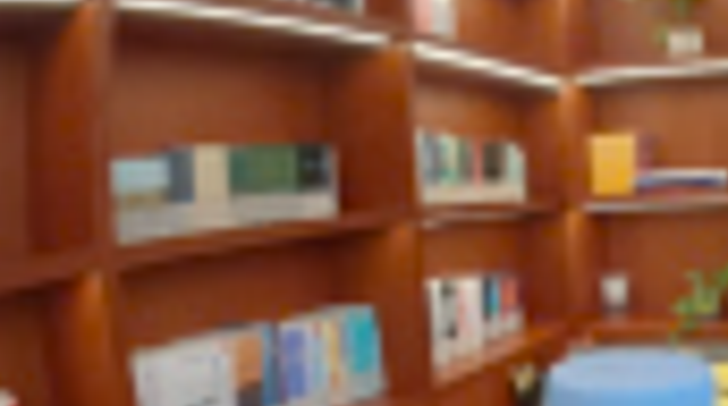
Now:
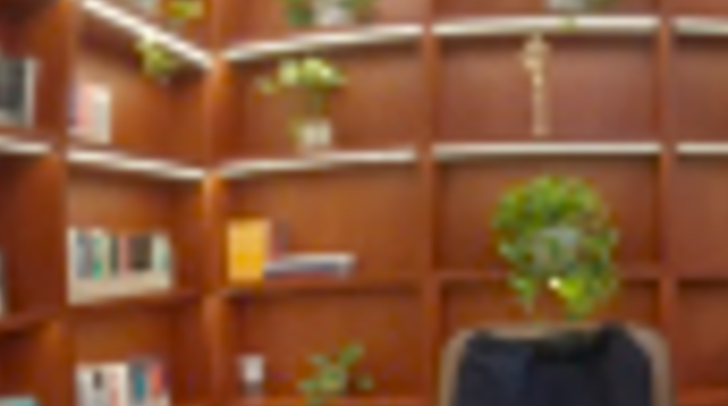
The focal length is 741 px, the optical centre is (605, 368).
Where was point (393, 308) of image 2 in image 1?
out of view
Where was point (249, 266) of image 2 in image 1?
[616, 179]
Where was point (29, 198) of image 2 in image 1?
[366, 95]
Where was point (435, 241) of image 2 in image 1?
out of view
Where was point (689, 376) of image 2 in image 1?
out of view
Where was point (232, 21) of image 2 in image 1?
out of view
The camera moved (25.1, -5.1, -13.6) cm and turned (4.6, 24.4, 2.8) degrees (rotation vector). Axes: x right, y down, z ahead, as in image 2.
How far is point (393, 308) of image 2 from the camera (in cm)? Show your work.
Same point in image 1: out of view, so can't triangulate
Estimated depth ≈ 249.4 cm
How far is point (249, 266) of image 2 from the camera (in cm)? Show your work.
Same point in image 1: (616, 179)
Lens distortion: too large to triangulate
Estimated depth ≈ 231.8 cm
